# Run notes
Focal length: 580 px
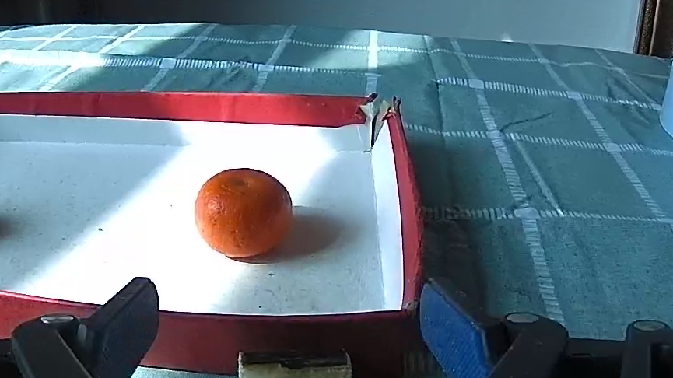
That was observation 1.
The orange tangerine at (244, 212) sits 24.7 cm from the camera.
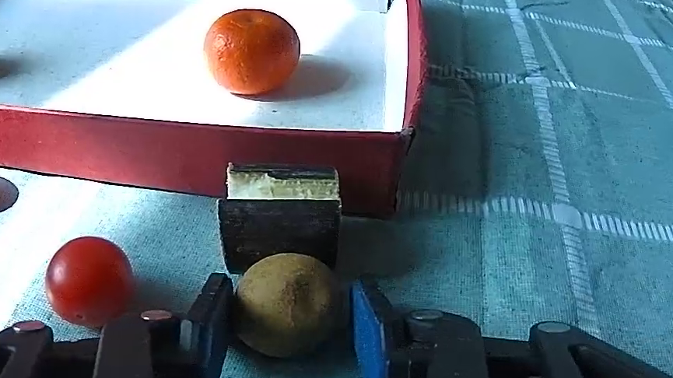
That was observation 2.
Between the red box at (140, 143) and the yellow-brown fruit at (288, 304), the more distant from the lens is the red box.
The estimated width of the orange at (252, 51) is 4.3 cm.
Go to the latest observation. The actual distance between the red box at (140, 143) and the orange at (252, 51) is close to 7.6 cm.
